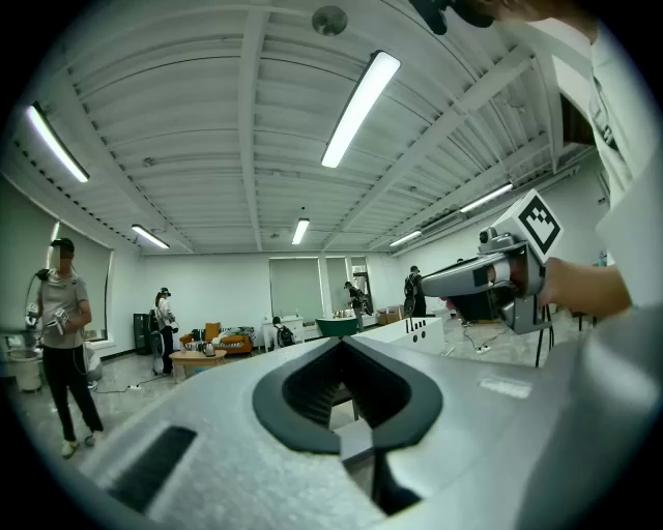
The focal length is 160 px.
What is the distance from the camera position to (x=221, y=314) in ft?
11.93

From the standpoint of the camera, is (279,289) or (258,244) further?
(279,289)

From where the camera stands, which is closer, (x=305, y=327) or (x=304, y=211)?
(x=304, y=211)

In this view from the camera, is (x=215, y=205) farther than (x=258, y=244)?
No

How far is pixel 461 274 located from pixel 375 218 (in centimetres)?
391.5

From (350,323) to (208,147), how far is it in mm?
4777

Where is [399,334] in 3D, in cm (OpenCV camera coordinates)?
(89.9, 103.7, 205.2)

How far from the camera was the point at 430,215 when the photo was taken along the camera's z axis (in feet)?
11.24

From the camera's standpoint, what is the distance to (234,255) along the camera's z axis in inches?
165.14

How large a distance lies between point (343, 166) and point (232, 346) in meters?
4.28

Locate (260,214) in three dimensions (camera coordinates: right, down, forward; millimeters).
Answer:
(-1529, -970, 2894)

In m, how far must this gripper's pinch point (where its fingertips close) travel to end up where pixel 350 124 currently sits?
1.65

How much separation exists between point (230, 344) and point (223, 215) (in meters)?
2.87

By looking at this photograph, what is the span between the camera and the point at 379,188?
2393 millimetres

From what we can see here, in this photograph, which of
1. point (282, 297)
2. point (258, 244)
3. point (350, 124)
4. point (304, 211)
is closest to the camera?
point (350, 124)

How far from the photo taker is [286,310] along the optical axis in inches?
178.02

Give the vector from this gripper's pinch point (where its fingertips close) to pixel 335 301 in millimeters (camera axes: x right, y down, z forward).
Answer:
(-62, 1256, 5068)

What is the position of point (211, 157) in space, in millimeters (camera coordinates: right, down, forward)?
(-1528, -1290, 1399)

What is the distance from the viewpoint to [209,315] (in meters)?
3.48

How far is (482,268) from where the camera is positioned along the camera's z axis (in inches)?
4.98

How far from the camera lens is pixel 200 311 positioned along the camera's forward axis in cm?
339.4

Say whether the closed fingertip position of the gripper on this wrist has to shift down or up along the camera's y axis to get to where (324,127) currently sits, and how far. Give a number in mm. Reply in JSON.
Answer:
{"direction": "up", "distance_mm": 1536}

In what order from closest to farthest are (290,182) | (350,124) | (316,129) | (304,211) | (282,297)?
(350,124) → (316,129) → (290,182) → (304,211) → (282,297)

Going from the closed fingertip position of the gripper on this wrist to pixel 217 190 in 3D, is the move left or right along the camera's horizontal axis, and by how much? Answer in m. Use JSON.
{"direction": "left", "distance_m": 1.876}

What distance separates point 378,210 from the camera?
3403 mm

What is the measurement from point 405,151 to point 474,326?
398.9cm

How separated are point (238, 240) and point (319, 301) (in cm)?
305.9
